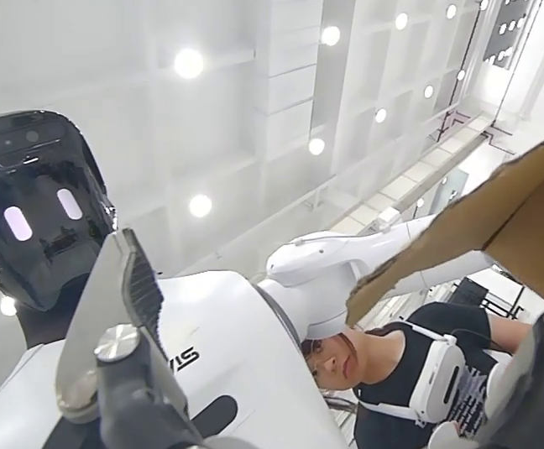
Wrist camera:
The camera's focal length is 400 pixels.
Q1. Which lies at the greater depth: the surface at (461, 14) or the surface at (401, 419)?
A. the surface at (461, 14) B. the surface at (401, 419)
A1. A

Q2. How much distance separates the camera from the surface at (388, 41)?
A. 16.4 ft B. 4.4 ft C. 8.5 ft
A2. A

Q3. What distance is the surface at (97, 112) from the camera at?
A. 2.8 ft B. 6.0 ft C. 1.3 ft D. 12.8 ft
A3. D

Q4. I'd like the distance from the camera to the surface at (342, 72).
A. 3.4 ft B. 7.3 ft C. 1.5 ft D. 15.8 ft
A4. D

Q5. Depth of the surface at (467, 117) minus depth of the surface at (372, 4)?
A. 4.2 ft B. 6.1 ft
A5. B

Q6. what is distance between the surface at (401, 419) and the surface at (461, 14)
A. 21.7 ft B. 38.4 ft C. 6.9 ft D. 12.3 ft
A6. A

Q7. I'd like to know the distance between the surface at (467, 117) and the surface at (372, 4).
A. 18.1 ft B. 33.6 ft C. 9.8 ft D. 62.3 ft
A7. C

